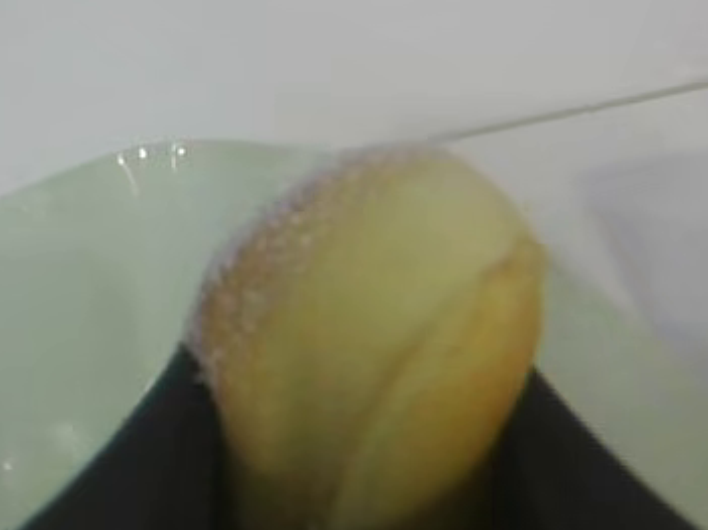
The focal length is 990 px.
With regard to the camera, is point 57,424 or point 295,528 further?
point 57,424

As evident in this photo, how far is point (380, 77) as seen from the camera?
1.104 feet

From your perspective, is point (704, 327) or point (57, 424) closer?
point (57, 424)

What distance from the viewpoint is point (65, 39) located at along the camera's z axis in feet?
1.091

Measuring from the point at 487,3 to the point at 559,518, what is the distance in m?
0.304

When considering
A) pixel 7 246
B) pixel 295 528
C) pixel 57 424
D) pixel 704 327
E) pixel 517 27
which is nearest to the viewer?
pixel 295 528

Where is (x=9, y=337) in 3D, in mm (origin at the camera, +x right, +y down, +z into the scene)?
(-78, 16, 227)

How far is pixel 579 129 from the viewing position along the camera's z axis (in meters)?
0.333

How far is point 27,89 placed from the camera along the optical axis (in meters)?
0.319

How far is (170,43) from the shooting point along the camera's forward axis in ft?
1.102

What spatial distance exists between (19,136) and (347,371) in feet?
0.820

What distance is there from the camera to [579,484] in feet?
0.289

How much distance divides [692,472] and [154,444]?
0.532ft

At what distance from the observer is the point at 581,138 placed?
1.085 feet

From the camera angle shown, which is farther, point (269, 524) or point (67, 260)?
point (67, 260)

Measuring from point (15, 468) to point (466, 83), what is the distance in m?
0.190

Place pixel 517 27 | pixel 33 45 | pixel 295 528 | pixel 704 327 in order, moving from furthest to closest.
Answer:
1. pixel 517 27
2. pixel 33 45
3. pixel 704 327
4. pixel 295 528

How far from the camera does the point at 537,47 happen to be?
1.153 ft

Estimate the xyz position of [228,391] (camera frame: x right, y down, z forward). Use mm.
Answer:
(-12, 12, 100)

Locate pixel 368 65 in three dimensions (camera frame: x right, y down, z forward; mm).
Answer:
(5, -69, 339)

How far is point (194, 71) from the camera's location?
0.330 metres

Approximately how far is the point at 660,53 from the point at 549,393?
0.281m

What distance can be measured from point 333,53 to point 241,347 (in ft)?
0.850
